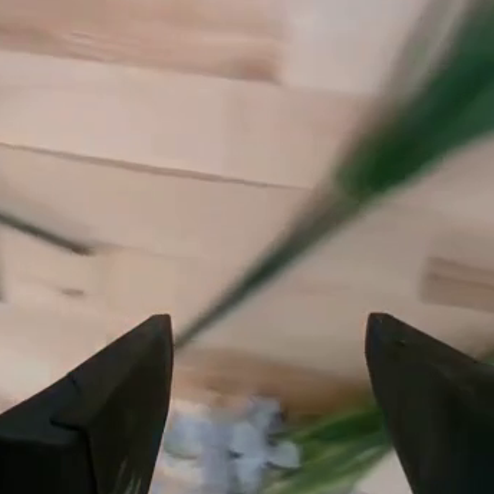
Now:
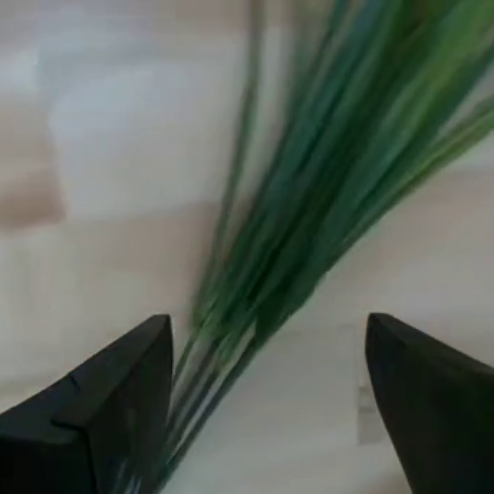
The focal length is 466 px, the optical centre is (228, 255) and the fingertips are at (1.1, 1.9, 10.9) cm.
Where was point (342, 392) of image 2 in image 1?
[413, 259]
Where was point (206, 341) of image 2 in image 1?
[339, 190]
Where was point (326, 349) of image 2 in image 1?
[417, 225]
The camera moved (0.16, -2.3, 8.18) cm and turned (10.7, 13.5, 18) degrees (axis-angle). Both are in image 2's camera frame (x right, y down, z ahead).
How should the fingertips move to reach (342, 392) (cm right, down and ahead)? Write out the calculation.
Same point in image 1: (413, 259)
Lens distortion: small
Corrected for the turn = (413, 259) rotated by (-10.7, -13.5, -18) degrees = (303, 305)
Disparity in y = 305 - 392 = -87 px
Pixels from centre = 305 - 255 = 50 px
Depth = (focal length · move down - pixels from centre · move ahead) / disparity = (466 · (-2.3) - 50 · 8.18) / (-87) = (-1071.8 - 409) / (-87) = -1480.8 / (-87) = 17.0 cm
Right of the camera = (x - centre x) · depth / focal length = (342 - 228) · 17.0 / 466 = 4.2 cm
Down from the camera = (y - centre y) · depth / focal length = (392 - 255) · 17.0 / 466 = 5.0 cm
From the fingertips = (right, down, depth) - fingertips = (4.2, 5.0, 17.0) - (1.1, 1.9, 10.9) = (3.1, 3.1, 6.1) cm
Is that point where the fingertips would close? no
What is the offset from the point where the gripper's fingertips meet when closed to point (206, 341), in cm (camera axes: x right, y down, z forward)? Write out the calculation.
Same point in image 1: (339, 190)
Lens distortion: small
Corrected for the turn = (339, 190) rotated by (-10.7, -13.5, -18) degrees = (217, 264)
Disparity in y = 264 - 341 = -77 px
Pixels from centre = 264 - 255 = 9 px
Depth = (focal length · move down - pixels from centre · move ahead) / disparity = (466 · (-2.3) - 9 · 8.18) / (-77) = (-1071.8 - 73.62) / (-77) = -1145.42 / (-77) = 14.9 cm
Right of the camera = (x - centre x) · depth / focal length = (206 - 228) · 14.9 / 466 = -0.7 cm
Down from the camera = (y - centre y) · depth / focal length = (341 - 255) · 14.9 / 466 = 2.7 cm
From the fingertips = (right, down, depth) - fingertips = (-0.7, 2.7, 14.9) - (1.1, 1.9, 10.9) = (-1.8, 0.8, 4.0) cm
Is that point where the fingertips would close? no
